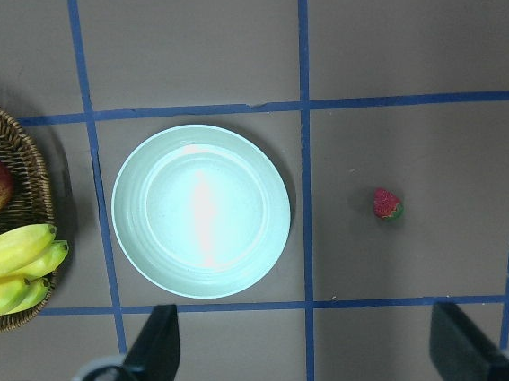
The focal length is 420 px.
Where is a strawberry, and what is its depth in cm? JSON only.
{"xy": [389, 207], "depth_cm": 45.0}
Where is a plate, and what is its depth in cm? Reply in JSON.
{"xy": [201, 209], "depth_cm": 47.8}
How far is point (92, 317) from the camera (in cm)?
52.5
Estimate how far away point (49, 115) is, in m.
0.465
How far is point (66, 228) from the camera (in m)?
0.496
